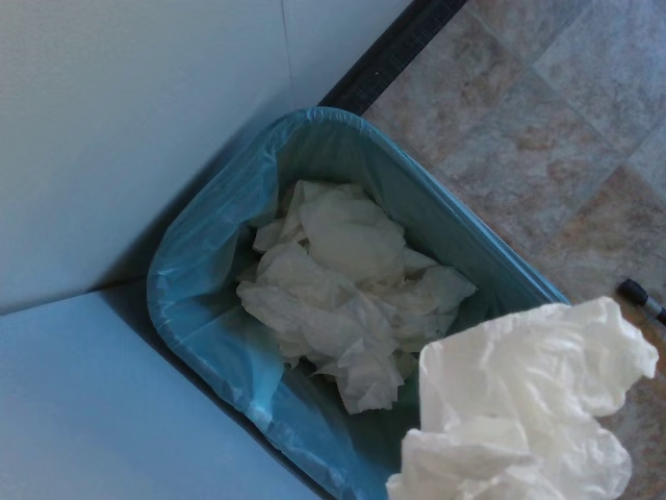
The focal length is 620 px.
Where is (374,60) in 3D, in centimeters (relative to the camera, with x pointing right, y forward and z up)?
(4.8, 93.7, 28.8)

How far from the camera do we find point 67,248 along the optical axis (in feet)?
1.33

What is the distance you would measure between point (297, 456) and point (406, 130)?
55.4 centimetres

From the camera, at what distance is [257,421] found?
56.1cm

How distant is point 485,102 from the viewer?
3.136 ft

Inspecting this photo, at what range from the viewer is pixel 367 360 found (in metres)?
0.75

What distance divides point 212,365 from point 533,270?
0.30m

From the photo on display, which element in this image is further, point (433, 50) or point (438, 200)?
point (433, 50)

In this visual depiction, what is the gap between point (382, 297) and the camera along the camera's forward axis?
2.569 ft

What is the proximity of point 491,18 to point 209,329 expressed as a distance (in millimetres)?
650

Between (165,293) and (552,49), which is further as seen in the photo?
(552,49)

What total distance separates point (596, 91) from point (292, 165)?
0.55 meters

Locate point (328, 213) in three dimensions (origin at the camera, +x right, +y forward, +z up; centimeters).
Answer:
(-1.7, 75.7, 4.9)

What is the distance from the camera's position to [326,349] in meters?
0.74

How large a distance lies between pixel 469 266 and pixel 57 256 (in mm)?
424

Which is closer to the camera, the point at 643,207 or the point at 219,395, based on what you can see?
the point at 219,395

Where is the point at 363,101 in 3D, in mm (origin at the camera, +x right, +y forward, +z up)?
(33, 955, 232)

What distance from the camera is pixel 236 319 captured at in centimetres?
69.1

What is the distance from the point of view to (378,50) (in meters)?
0.92

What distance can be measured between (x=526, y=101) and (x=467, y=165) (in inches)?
5.09

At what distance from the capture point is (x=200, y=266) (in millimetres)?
589
